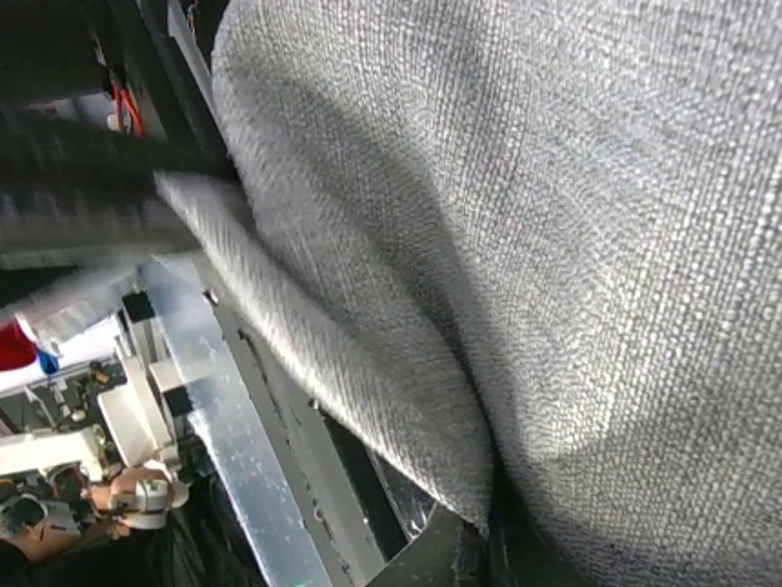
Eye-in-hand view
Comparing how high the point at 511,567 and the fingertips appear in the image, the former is lower.
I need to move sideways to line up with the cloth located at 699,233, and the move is 2.3 centimeters to the right.
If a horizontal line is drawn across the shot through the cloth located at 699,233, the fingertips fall below it.
